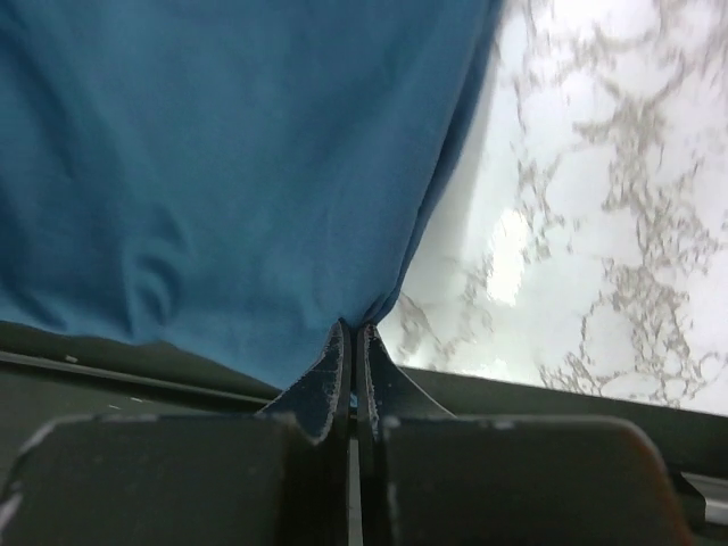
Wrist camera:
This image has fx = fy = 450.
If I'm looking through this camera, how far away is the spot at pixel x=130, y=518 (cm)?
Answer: The spot at pixel x=130, y=518 has a depth from the camera of 2.9 centimetres.
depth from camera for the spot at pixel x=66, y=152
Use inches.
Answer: Looking through the camera, the spot at pixel x=66, y=152 is about 8.8 inches away.
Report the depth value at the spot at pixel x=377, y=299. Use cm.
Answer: The spot at pixel x=377, y=299 sits 17.1 centimetres from the camera.
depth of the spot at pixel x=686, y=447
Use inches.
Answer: The distance between the lens and the spot at pixel x=686, y=447 is 7.6 inches.
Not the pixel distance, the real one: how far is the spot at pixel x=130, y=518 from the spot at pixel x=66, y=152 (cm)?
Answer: The estimated distance from the spot at pixel x=66, y=152 to the spot at pixel x=130, y=518 is 24.8 centimetres.
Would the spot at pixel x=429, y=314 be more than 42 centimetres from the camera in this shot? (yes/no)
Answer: no
